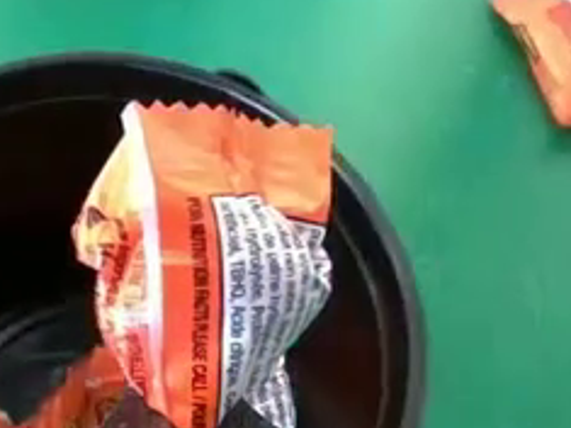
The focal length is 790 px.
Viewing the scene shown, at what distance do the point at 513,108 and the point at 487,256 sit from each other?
0.080m

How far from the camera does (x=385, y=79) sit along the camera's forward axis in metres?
0.377

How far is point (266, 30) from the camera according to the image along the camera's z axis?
0.380 metres

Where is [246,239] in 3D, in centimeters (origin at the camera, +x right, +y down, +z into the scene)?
(-0.5, 0.3, 8.9)

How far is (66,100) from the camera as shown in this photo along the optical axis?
0.209 meters

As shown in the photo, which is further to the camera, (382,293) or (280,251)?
(382,293)

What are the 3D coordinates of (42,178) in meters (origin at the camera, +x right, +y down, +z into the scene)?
(-0.072, -0.011, 0.226)

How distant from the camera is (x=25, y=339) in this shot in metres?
0.268

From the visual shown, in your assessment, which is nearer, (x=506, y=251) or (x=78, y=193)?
(x=78, y=193)

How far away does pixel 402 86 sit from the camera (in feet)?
1.237

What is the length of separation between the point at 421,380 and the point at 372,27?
24.9cm

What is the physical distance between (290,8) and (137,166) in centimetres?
31.7

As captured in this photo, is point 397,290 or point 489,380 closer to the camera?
point 397,290

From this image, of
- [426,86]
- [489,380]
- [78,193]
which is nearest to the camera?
[78,193]

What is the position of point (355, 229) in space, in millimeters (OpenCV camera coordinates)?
(16, 4, 200)

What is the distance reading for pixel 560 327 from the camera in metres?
0.326

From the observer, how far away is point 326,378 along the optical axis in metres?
0.210

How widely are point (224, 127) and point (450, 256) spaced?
25.2 centimetres

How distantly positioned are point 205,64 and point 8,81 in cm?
17.2

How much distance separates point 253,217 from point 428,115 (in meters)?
0.290

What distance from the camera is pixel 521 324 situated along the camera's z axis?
1.062ft

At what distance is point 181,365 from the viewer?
8.8 cm

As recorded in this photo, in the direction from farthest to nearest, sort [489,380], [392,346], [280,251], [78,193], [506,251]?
1. [506,251]
2. [489,380]
3. [78,193]
4. [392,346]
5. [280,251]
